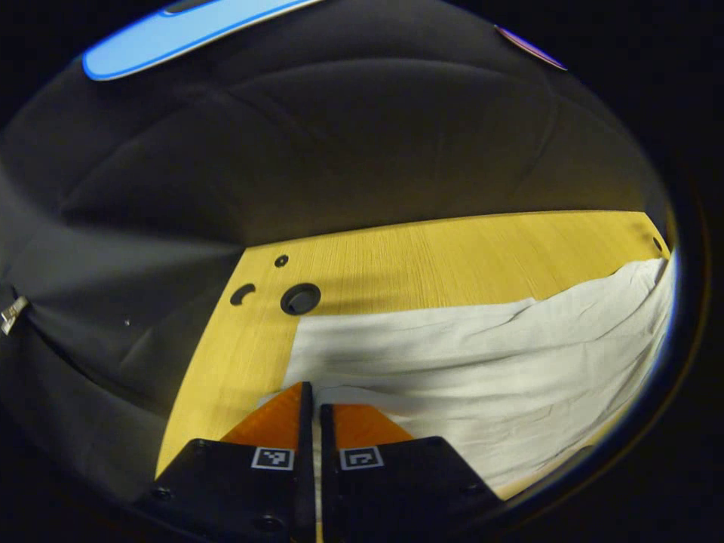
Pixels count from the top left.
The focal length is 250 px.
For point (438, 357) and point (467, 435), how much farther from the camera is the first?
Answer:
6.8 cm
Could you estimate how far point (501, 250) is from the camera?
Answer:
29.8 cm
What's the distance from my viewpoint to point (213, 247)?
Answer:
38.3 cm
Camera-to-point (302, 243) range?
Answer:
40.1 cm
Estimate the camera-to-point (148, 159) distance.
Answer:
17.1 cm
